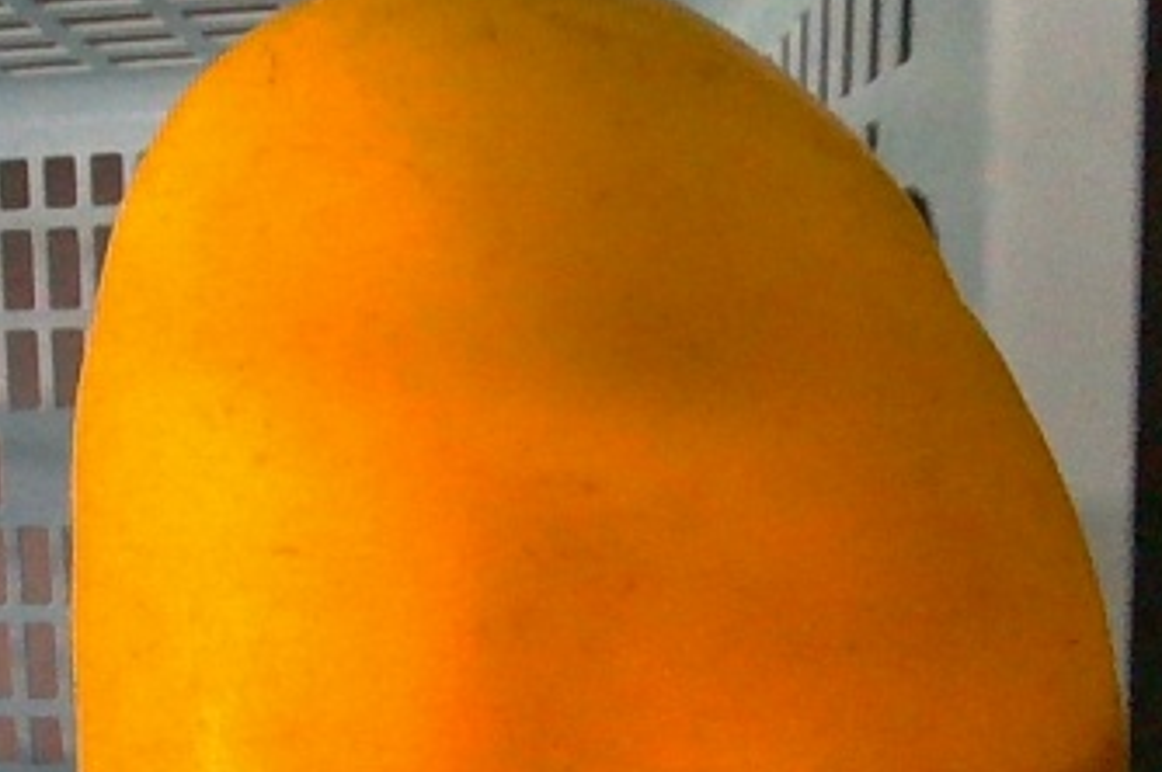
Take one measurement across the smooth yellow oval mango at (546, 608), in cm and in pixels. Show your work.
True span ≈ 5.1 cm
Edge pixels: (74, 608), (1101, 608)
Span in pixels = 1101 − 74 = 1027 px
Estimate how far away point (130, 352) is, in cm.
6.9
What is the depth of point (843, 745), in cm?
6.2
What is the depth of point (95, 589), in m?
0.069
